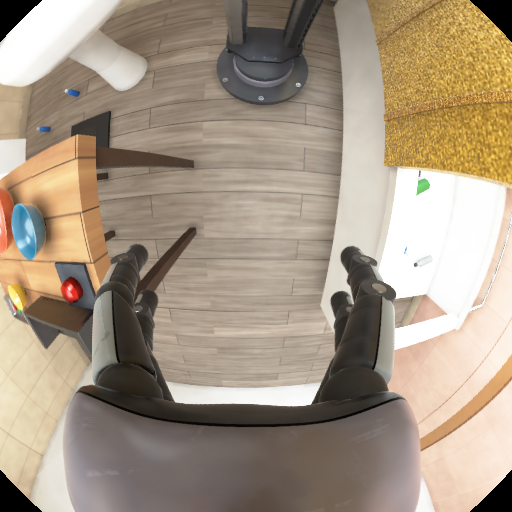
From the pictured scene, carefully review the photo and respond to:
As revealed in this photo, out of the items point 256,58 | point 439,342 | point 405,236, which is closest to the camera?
point 405,236

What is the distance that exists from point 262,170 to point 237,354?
4.514 feet

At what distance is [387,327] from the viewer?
0.053 meters

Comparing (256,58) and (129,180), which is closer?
(256,58)

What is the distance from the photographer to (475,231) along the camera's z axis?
743 millimetres

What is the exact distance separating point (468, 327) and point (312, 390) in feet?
5.137

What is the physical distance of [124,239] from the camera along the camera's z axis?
42.83 inches

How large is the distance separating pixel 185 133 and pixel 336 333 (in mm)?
1114

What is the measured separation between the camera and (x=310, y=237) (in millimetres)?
1137

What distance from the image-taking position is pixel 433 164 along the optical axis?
29.9 centimetres

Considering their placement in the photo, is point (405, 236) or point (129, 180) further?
point (129, 180)

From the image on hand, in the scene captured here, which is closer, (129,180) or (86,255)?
(86,255)

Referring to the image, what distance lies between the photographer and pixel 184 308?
1.306 meters

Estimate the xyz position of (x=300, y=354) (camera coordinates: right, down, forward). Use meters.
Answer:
(0.381, 0.843, 1.550)

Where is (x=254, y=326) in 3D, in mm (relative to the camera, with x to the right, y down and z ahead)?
(-11, 508, 1388)

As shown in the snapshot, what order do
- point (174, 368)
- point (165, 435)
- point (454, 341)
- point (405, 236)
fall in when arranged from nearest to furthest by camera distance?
point (165, 435), point (405, 236), point (454, 341), point (174, 368)

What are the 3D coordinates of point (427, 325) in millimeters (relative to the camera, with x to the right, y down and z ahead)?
(1053, 427, 863)

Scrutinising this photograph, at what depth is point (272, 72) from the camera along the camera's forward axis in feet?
2.143

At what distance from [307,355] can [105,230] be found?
1841 mm

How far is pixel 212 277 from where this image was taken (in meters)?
1.215

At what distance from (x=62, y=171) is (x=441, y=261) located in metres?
1.970

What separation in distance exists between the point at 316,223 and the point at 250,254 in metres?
0.422

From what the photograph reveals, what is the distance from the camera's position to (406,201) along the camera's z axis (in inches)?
19.46
